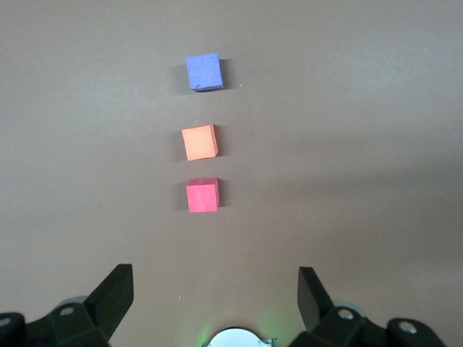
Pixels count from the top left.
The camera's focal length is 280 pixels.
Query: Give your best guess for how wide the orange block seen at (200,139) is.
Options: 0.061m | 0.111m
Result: 0.061m
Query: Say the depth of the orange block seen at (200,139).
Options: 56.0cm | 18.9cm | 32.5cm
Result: 56.0cm
